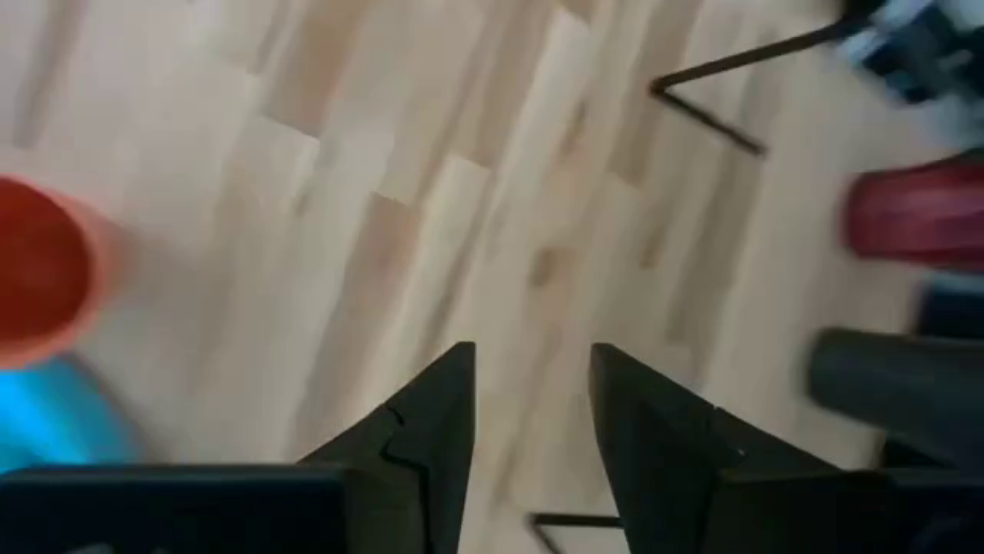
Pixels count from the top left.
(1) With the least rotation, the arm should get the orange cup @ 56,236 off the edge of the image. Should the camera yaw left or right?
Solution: Right.
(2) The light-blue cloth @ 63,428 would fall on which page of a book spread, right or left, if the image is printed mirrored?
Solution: Right.
